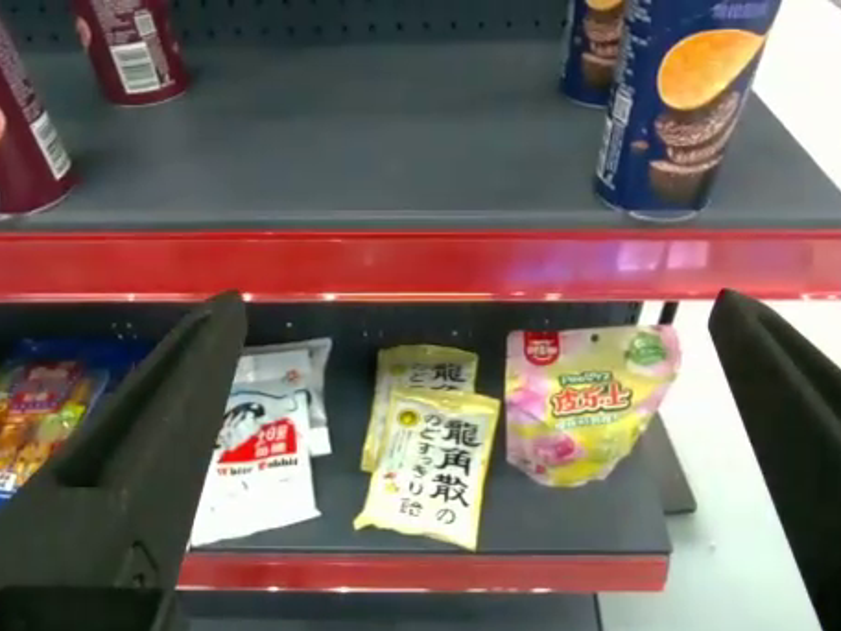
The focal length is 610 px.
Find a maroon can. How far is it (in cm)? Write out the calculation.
Location: (124, 28)
Endpoints: (90, 60), (172, 33)
Size in pixels = √((172 − 90)² + (60 − 33)²) = 86 px
Physical size ≈ 6.3 cm
Distance = focal length × physical size ÷ size in pixels = 610 × 6.3 ÷ 86 = 44.7 cm
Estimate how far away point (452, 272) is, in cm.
34.1
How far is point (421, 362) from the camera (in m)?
0.805
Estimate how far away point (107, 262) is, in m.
0.345
